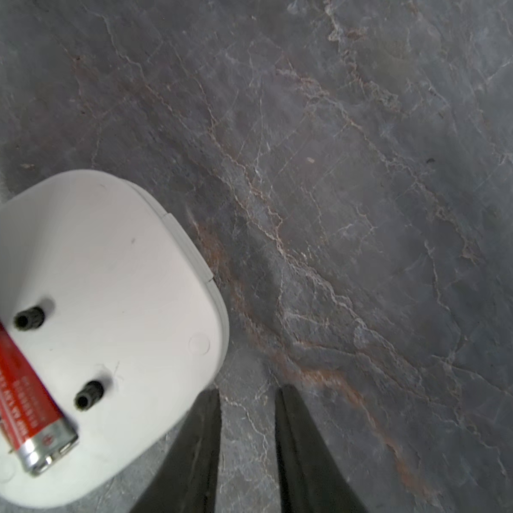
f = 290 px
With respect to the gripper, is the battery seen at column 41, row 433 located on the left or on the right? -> left
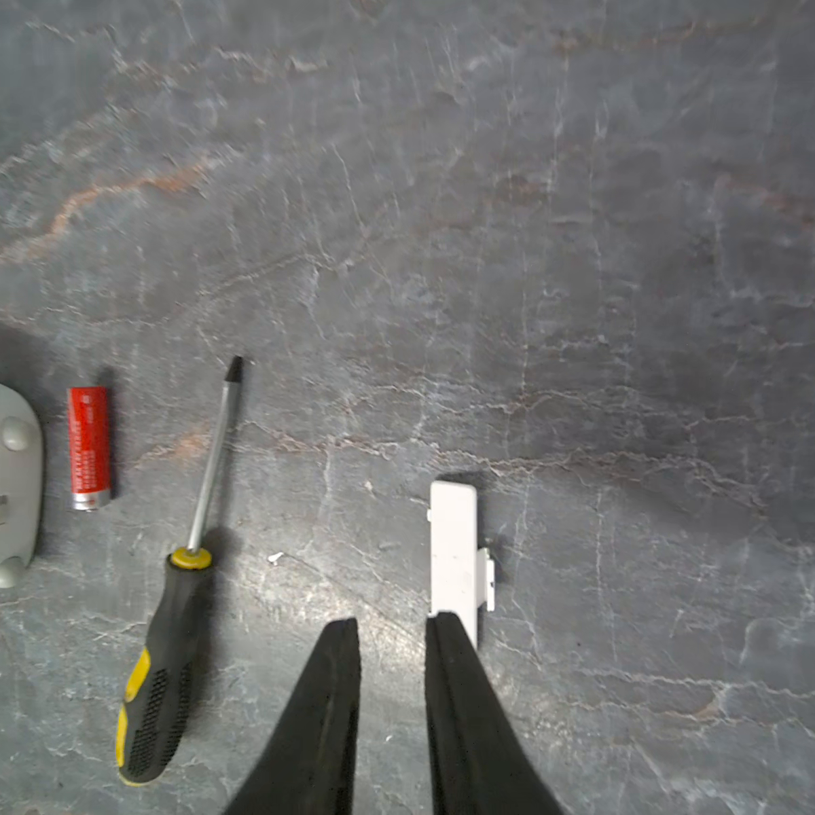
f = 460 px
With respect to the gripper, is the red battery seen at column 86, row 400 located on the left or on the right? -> left
